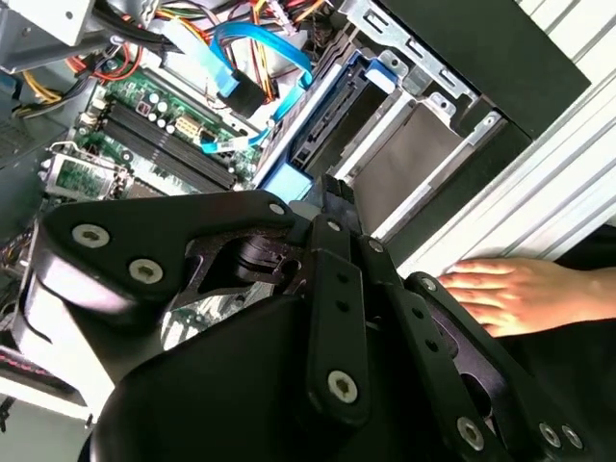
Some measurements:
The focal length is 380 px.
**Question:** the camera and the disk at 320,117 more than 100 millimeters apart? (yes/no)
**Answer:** yes

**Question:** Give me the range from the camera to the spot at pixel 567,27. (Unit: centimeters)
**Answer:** 32.5 centimeters

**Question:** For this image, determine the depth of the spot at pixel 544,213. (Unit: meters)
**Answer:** 0.421 meters

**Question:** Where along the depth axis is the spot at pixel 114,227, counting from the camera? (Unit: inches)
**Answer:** 3.0 inches

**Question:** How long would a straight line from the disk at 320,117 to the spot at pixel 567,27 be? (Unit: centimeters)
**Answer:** 26.6 centimeters

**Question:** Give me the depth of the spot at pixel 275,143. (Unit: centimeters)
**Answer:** 24.7 centimeters

